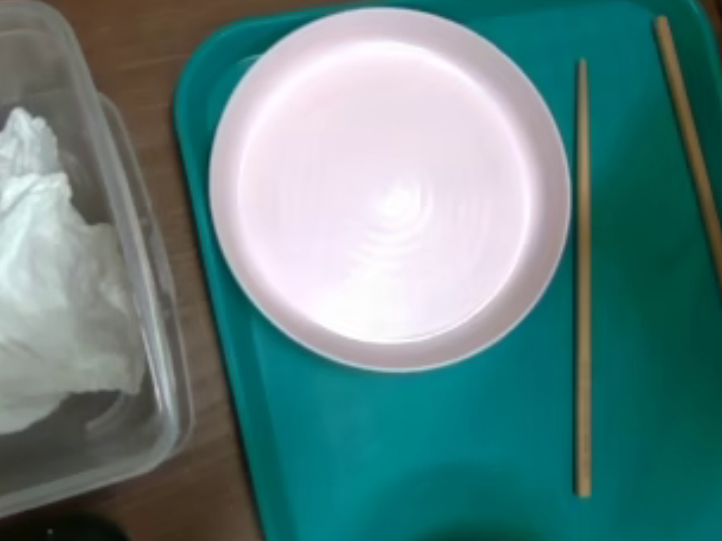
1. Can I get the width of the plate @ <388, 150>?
Approximately 7 in.
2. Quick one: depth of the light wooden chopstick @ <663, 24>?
Around 17 in.
